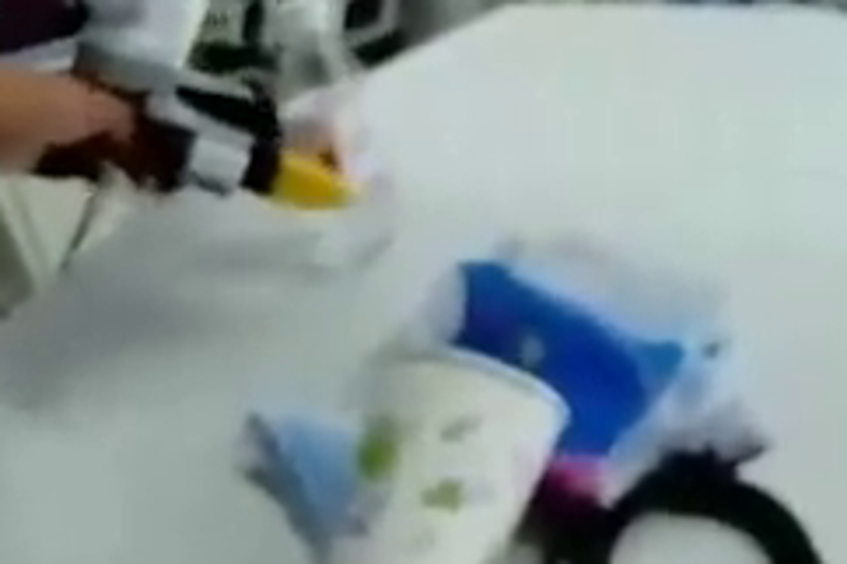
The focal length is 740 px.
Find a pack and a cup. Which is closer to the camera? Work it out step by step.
Pack: pixel (589, 338), depth: about 30.7 cm
Cup: pixel (442, 474), depth: about 23.0 cm
Depths: 23.0 < 30.7
Closer: cup
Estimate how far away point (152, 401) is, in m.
0.400
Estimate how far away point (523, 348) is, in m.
0.335
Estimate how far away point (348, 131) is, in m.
0.438
